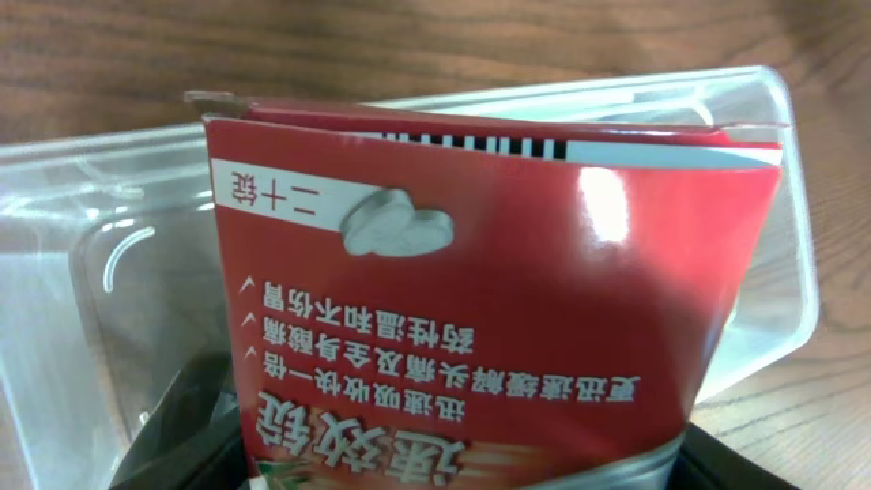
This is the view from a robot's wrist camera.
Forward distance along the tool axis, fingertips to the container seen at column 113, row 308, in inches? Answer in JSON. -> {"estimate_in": 3.3}
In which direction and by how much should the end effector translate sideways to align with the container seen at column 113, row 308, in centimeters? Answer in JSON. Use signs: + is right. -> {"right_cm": -13.8}
